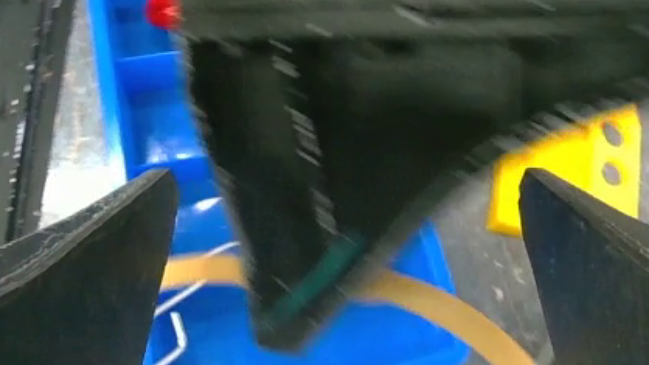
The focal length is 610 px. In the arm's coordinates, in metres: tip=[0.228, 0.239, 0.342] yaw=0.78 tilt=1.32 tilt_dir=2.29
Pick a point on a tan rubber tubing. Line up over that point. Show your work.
Tan rubber tubing: pixel (410, 294)
Where the gripper would land: (346, 190)
Gap right in the image ~ 0.011 m
Gap up in the image ~ -0.025 m
Image right, in the arm's axes = (cos(yaw), sin(yaw)) = (cos(0.78), sin(0.78)) = (0.711, 0.703)
Image up, in the arm's axes = (-sin(yaw), cos(yaw)) = (-0.703, 0.711)
Move = gap right * image right + gap up * image up = 0.011 * (0.711, 0.703) + (-0.025) * (-0.703, 0.711) = (0.025, -0.010) m
New position = tip + move = (0.228, 0.239) + (0.025, -0.010) = (0.253, 0.229) m
Length of the move = sqrt(0.025**2 + (-0.010)**2) = 0.027 m
Lined up before the move (within 0.02 m)? 0.027 >= 0.02, so no
